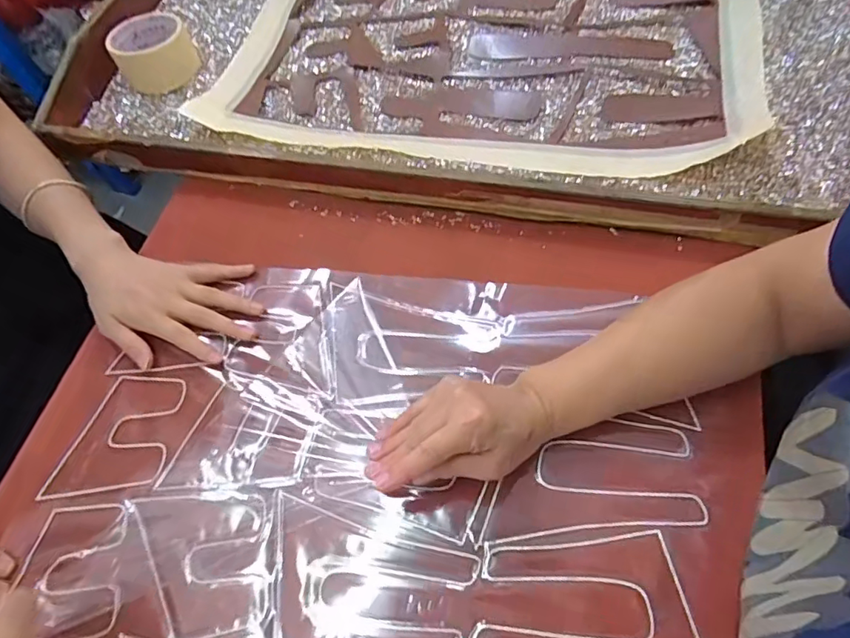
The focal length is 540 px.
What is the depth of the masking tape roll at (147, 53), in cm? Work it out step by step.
Edges: (135, 15), (173, 92)
Physical span ≈ 10.4 cm
Span in the image = sqrt((173 - 135)^2 + (92 - 15)^2) = 86 px
Distance from the camera = focal length * physical span / span in the image = 540 * 10.4 / 86 = 65.3 cm
